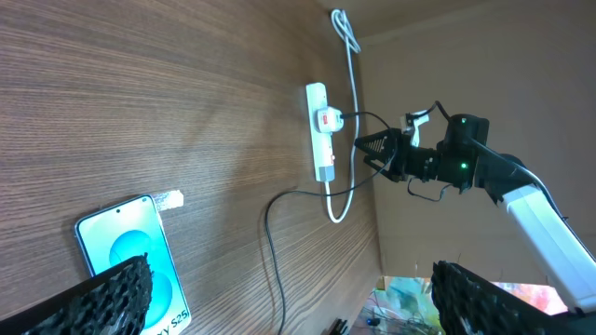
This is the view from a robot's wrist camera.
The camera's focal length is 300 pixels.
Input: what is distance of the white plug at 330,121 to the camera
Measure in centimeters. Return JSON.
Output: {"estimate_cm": 58.8}
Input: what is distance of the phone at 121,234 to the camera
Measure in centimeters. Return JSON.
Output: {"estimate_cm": 26.2}
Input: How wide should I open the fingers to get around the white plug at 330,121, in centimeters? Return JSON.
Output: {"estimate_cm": 5.2}
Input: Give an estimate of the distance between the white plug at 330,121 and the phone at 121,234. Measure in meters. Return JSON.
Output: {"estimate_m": 0.418}
